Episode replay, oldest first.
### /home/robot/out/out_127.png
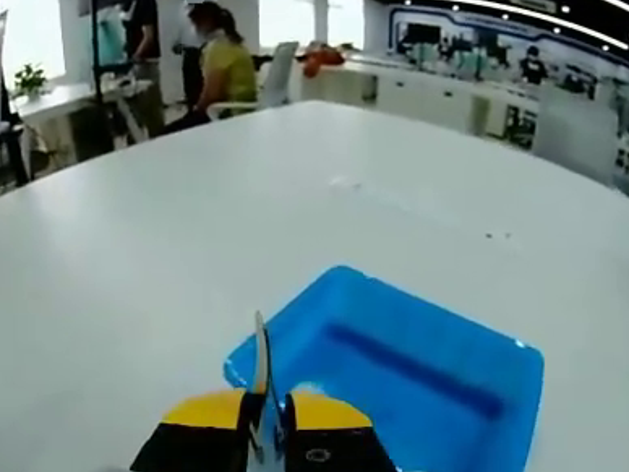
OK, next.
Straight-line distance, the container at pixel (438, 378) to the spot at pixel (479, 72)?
537.2 centimeters

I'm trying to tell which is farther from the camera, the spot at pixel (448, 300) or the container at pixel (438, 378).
the spot at pixel (448, 300)

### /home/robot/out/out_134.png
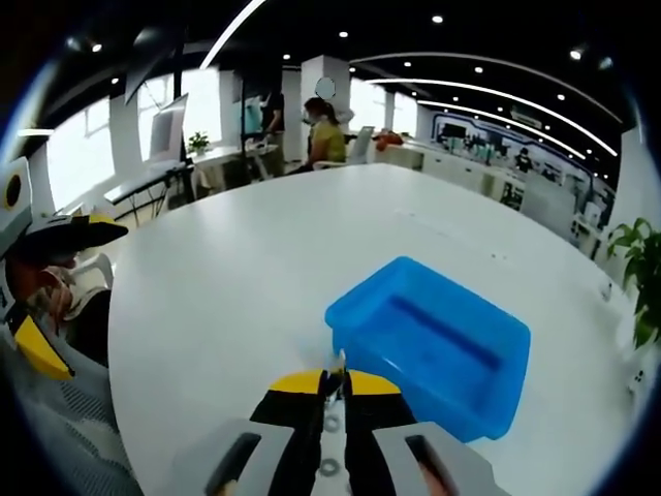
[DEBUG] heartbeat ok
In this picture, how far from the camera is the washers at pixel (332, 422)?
13.7 centimeters

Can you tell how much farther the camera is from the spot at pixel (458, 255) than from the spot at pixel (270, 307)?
10.4 centimeters

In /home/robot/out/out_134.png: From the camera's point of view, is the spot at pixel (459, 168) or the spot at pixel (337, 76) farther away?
the spot at pixel (337, 76)

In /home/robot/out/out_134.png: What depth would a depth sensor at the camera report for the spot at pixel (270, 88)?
115.1 centimeters

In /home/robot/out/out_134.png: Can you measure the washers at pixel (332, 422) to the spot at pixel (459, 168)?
261.2 centimeters

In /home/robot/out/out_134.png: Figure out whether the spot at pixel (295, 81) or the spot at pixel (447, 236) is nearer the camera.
the spot at pixel (447, 236)

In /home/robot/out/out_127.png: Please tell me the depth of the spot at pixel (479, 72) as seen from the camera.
430.2 centimeters

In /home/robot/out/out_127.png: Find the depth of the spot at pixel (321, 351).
23.9 centimeters

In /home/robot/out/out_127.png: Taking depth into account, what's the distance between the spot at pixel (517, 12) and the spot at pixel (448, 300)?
623.9 centimeters

